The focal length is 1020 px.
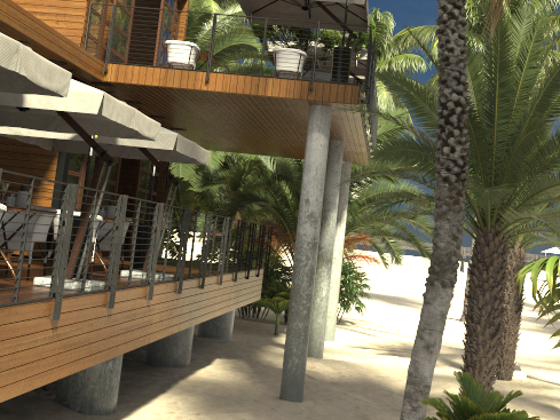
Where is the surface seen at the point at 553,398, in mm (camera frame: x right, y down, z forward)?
(5301, 3629, 20058)

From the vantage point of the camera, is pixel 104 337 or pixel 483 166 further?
pixel 483 166

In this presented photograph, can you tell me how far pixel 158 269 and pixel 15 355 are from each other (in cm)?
922

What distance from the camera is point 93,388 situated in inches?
533

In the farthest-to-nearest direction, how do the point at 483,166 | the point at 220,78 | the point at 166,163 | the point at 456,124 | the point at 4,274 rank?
the point at 166,163
the point at 220,78
the point at 483,166
the point at 456,124
the point at 4,274

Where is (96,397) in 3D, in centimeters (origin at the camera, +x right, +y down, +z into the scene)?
(-238, 242, 1357)

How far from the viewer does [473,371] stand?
14.3m

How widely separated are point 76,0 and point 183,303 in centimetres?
555

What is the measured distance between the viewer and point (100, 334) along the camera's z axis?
34.0ft

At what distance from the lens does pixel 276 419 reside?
48.5 feet

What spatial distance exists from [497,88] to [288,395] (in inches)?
239

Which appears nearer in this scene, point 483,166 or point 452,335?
point 483,166

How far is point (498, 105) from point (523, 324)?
33.5m

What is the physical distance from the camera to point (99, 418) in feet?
43.1

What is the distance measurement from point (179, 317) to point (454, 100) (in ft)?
15.9

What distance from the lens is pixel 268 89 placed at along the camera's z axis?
16.4 meters

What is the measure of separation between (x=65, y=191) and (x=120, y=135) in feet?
9.89

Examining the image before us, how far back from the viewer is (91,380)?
44.4 feet

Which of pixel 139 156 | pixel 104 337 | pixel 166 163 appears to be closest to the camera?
pixel 104 337

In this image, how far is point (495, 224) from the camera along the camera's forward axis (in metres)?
14.4

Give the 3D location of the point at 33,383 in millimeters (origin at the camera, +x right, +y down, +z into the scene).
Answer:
(-2004, 1403, 8507)

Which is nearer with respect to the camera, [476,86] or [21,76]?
[21,76]

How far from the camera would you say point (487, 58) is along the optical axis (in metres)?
14.6
